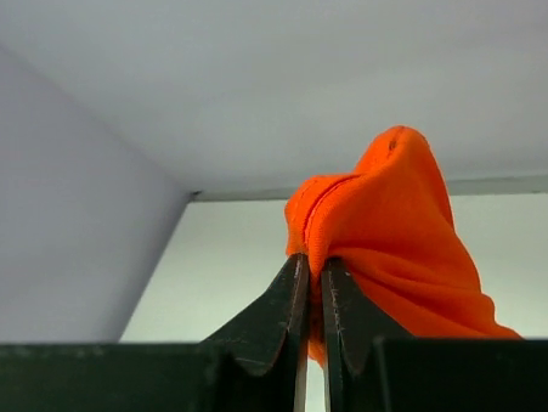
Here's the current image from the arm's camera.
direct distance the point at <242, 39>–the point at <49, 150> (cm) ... 46
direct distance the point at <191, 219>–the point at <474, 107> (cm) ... 63
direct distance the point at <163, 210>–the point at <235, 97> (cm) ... 41
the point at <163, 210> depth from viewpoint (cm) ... 103
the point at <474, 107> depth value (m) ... 0.54
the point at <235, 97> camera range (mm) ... 707
